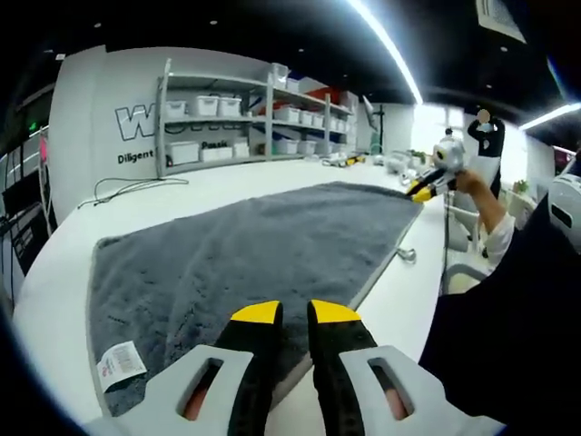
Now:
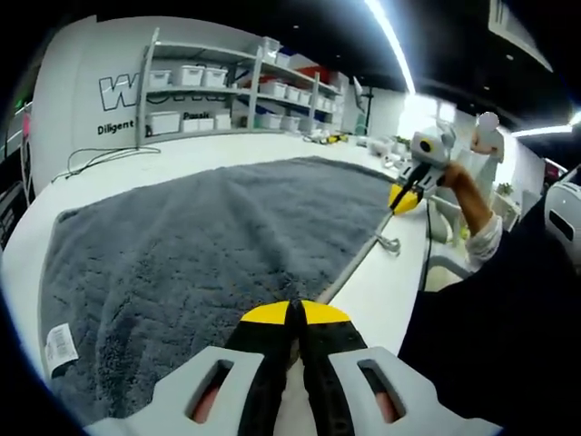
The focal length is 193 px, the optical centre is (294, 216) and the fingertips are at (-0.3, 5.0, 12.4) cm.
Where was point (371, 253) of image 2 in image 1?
[391, 263]
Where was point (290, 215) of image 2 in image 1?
[320, 237]
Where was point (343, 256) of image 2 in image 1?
[368, 267]
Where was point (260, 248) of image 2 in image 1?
[295, 265]
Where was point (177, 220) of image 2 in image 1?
[220, 246]
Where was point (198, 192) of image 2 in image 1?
[235, 221]
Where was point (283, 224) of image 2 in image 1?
[315, 245]
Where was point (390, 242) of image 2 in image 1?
[407, 252]
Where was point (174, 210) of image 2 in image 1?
[216, 238]
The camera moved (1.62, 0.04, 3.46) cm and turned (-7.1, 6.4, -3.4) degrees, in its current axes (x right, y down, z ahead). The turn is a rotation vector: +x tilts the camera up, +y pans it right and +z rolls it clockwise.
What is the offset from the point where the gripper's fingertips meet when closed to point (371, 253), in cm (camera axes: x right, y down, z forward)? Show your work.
In image 1: (391, 263)
Lens distortion: too large to triangulate
Depth ≈ 19.2 cm
Right of the camera ≈ 8.2 cm
Down from the camera ≈ 3.9 cm
From the fingertips = (right, down, depth) - fingertips = (8.2, 3.9, 19.2) - (-0.3, 5.0, 12.4) = (8.5, -1.1, 6.8) cm
Between the fingers? no
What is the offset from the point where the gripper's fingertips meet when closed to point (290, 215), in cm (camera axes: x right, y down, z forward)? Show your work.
In image 1: (320, 237)
Lens distortion: small
Without the rotation = (320, 237) rotated by (7.1, -6.4, 3.4) degrees = (298, 214)
Parallax in x = 298 - 290 = 8 px, too small to triangulate
Depth ≈ 23.5 cm
Right of the camera = (x - centre x) * depth / focal length = (290 - 294) * 23.5 / 193 = -0.5 cm
Down from the camera = (y - centre y) * depth / focal length = (215 - 216) * 23.5 / 193 = -0.1 cm
From the fingertips = (right, down, depth) - fingertips = (-0.5, -0.1, 23.5) - (-0.3, 5.0, 12.4) = (-0.2, -5.1, 11.1) cm
Between the fingers? no
